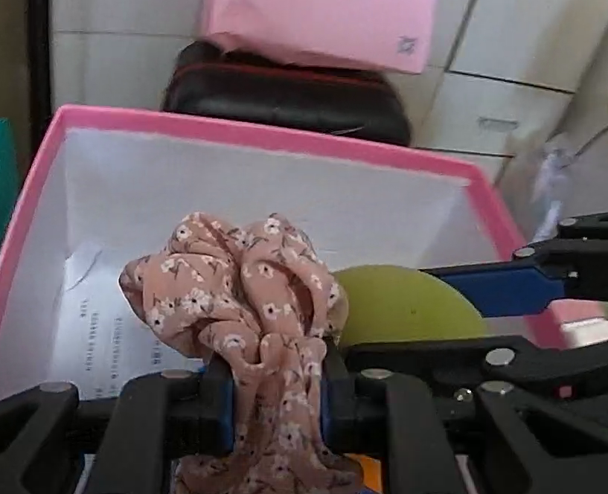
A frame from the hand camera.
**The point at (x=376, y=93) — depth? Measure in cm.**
~80 cm

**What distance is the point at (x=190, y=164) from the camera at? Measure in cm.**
~25 cm

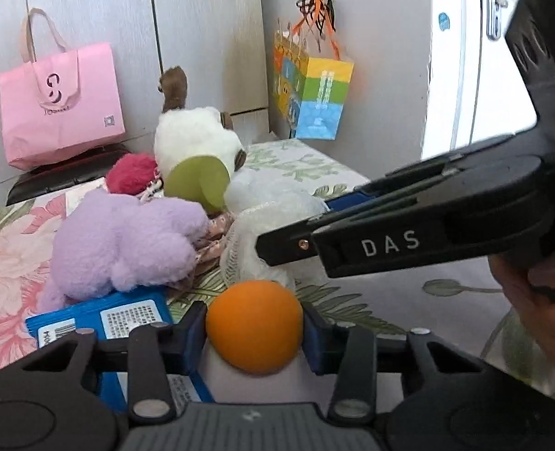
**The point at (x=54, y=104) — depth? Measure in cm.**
~66 cm

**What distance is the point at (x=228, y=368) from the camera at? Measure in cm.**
~15 cm

